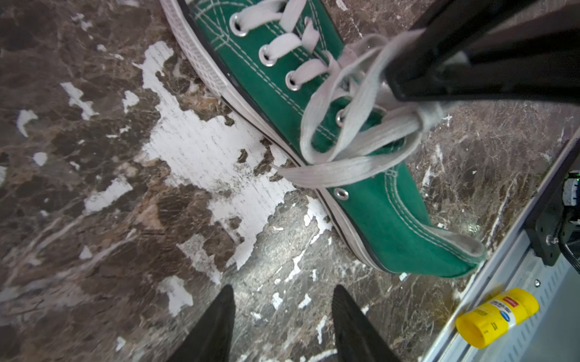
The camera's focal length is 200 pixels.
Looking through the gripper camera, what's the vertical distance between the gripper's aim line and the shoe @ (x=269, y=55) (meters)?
up by 0.095 m
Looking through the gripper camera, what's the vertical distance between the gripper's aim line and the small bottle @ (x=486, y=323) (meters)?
down by 0.118 m
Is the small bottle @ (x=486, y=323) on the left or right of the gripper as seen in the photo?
right
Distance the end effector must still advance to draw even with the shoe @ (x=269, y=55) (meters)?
0.060 m
